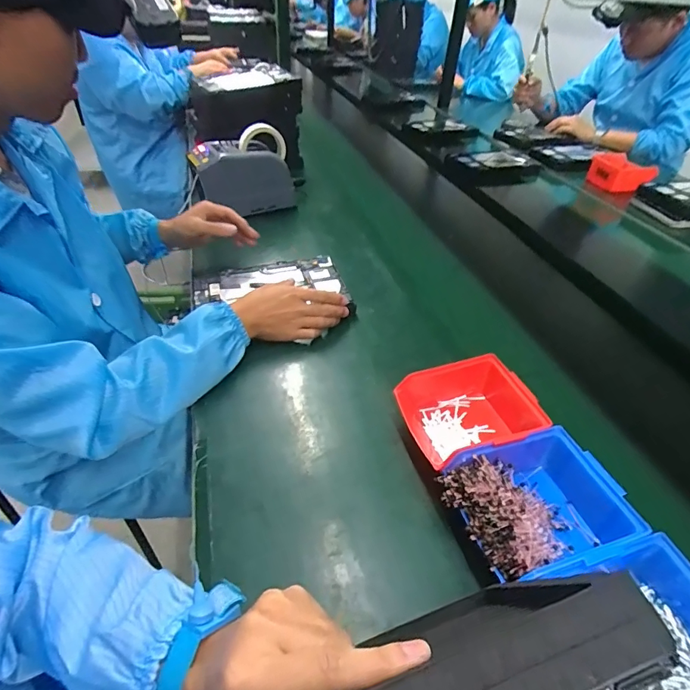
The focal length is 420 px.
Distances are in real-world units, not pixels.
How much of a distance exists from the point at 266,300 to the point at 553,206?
1.583m

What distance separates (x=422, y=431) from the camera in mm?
506

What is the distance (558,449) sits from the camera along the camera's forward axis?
0.446 metres

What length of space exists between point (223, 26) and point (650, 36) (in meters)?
1.736

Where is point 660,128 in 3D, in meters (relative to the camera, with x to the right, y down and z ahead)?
(0.999, -0.686, 1.335)

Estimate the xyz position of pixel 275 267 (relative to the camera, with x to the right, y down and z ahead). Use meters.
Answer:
(-0.123, -0.138, 0.746)

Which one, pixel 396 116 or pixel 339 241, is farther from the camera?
pixel 396 116

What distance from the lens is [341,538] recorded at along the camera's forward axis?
423mm

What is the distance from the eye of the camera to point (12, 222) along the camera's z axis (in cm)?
46.2

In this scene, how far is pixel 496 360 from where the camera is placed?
51.8cm

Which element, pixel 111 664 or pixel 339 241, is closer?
pixel 111 664

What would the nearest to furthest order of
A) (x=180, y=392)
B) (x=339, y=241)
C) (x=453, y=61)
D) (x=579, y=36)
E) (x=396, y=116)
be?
(x=180, y=392)
(x=339, y=241)
(x=579, y=36)
(x=453, y=61)
(x=396, y=116)

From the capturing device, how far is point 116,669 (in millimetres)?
261

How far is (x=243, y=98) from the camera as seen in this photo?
1009 mm

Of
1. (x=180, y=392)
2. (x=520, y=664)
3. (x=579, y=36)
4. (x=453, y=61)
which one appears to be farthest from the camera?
(x=453, y=61)

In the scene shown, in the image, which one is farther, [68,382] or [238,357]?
[238,357]

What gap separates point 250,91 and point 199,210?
1.530 feet

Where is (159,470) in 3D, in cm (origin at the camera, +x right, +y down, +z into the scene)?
(-30.5, 20.6, 69.3)

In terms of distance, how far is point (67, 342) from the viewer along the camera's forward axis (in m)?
0.461

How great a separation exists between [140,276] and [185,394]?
5.463 ft

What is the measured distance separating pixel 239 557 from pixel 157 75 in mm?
1585

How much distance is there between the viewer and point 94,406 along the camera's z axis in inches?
18.78

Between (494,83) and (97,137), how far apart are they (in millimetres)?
1713
